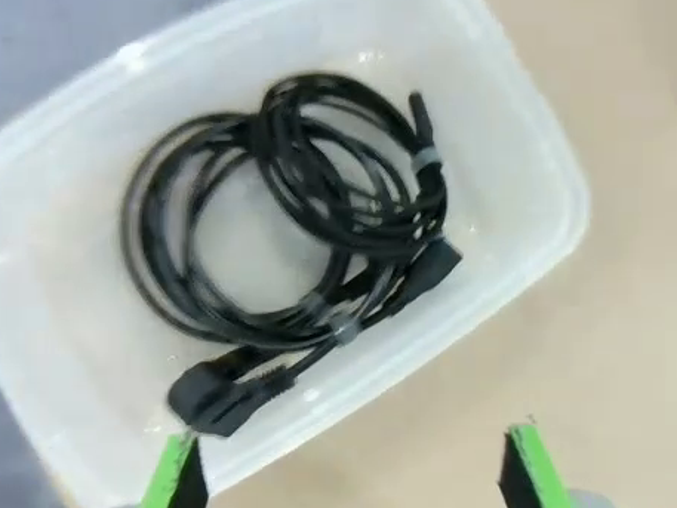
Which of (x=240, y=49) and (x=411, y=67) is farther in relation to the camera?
(x=411, y=67)

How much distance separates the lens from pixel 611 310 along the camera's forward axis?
1.405 feet

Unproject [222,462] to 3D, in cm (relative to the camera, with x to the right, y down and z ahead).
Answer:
(-5.8, 10.3, 24.9)

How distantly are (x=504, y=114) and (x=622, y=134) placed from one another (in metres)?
0.21

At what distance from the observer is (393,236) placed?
1.031 feet

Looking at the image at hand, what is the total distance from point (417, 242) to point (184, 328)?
6.06 inches

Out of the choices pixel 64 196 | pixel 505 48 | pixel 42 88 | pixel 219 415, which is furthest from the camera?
pixel 42 88

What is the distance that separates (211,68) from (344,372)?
19.2 centimetres

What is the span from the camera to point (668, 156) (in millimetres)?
461

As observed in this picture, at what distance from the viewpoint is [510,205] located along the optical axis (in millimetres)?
350

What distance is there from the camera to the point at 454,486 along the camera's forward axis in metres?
0.38

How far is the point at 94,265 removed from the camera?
13.12 inches

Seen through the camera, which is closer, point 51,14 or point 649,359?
point 649,359

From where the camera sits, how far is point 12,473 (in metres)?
1.09

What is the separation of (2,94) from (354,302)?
1298mm

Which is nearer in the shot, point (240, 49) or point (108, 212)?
point (240, 49)

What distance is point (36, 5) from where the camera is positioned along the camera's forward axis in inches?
46.99

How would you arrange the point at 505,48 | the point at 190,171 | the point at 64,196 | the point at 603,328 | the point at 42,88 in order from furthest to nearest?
the point at 42,88 → the point at 603,328 → the point at 190,171 → the point at 64,196 → the point at 505,48

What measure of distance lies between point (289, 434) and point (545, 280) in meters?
0.26

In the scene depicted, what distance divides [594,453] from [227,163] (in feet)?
1.26

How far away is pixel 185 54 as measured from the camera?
0.27 meters

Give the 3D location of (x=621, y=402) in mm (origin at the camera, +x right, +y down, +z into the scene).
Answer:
(255, 130, 423)

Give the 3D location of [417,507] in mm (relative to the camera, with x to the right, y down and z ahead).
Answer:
(59, 192, 374)
